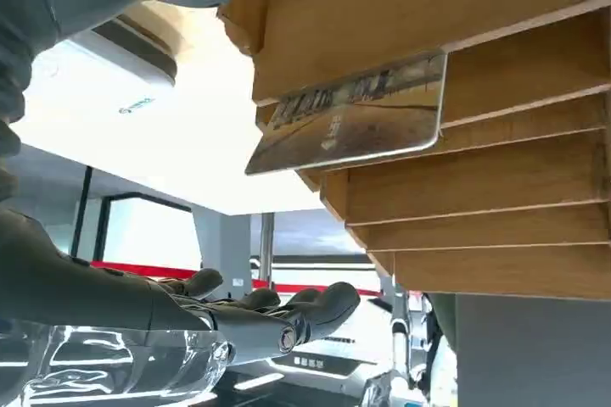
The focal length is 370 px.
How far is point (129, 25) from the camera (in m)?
0.206
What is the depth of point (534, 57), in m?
0.104
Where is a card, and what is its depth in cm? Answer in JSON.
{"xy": [352, 114], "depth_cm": 10.0}
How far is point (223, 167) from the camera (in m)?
0.442
